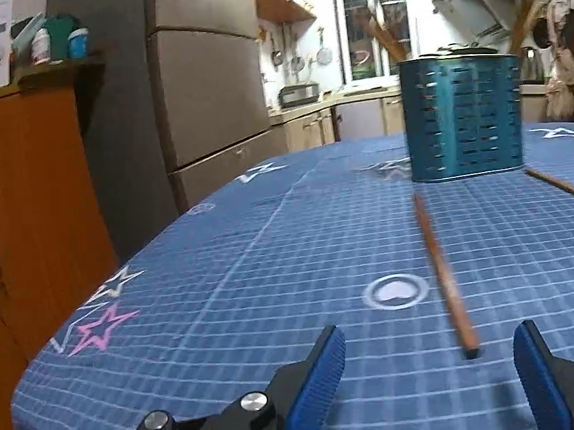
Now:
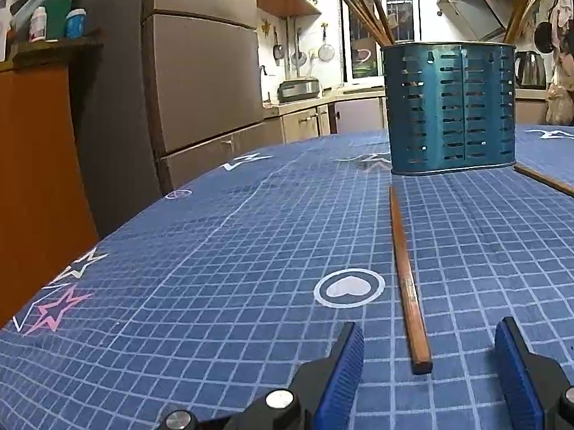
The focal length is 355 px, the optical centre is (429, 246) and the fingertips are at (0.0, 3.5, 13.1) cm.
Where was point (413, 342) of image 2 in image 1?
[462, 334]
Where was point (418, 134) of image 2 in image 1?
[434, 144]
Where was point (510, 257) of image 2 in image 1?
[533, 257]
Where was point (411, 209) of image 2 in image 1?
[436, 216]
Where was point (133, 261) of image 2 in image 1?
[173, 277]
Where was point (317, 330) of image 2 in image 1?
[375, 329]
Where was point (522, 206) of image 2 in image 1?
[536, 209]
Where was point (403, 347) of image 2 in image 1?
[454, 338]
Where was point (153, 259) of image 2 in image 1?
[194, 274]
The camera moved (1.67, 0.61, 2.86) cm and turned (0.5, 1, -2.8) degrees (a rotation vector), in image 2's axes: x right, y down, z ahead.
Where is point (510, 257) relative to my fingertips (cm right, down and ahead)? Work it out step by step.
Same point in image 1: (533, 257)
Lens distortion: too large to triangulate
Depth by eye: about 19.2 cm
Right of the camera = (x - centre x) * depth / focal length = (510 - 429) * 19.2 / 355 = 4.4 cm
Down from the camera = (y - centre y) * depth / focal length = (257 - 246) * 19.2 / 355 = 0.6 cm
Offset = (right, down, depth) - fingertips = (4.4, 0.6, 19.2) - (0.0, 3.5, 13.1) = (4.4, -2.9, 6.1) cm
Would closing now pinch that exact spot? no
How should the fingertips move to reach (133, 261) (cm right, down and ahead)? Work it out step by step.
Same point in image 1: (173, 277)
Lens distortion: too large to triangulate
Depth by eye: about 21.8 cm
Right of the camera: about -24.7 cm
Down from the camera: about 1.2 cm
Offset = (right, down, depth) - fingertips = (-24.7, 1.2, 21.8) - (0.0, 3.5, 13.1) = (-24.7, -2.3, 8.7) cm
Would closing now pinch that exact spot? no
